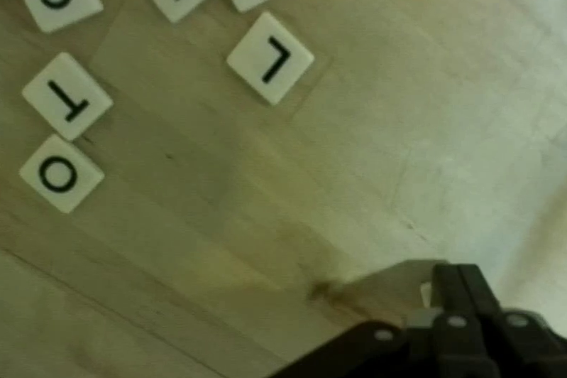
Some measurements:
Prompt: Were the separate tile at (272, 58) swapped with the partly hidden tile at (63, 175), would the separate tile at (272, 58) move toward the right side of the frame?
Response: no

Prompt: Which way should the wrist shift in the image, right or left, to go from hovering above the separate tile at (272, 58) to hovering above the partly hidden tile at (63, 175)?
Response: left

